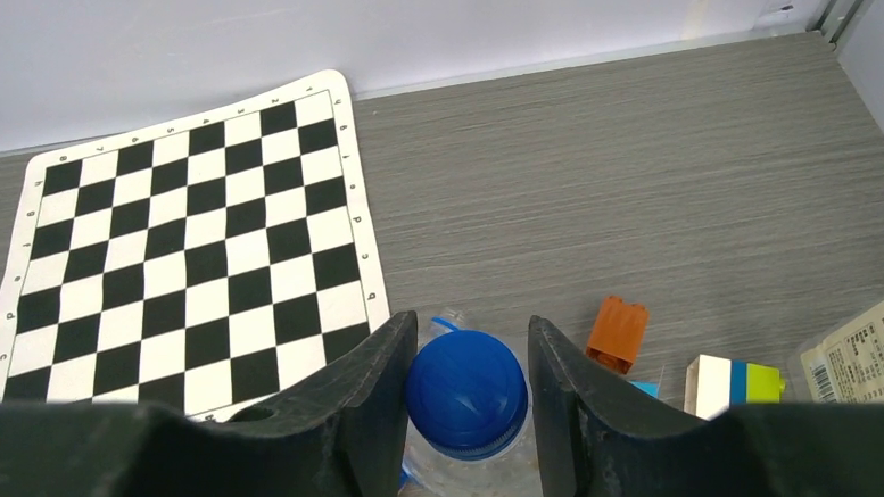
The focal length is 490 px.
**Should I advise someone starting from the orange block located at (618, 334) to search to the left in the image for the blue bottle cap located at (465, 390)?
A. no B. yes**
B. yes

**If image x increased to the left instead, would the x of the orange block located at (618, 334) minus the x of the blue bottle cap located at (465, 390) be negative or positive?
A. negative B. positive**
A. negative

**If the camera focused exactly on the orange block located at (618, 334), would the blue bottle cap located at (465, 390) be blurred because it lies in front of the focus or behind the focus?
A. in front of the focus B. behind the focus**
A. in front of the focus

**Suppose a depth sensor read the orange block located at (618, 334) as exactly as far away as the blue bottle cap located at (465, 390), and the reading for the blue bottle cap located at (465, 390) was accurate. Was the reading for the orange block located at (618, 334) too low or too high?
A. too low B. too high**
A. too low

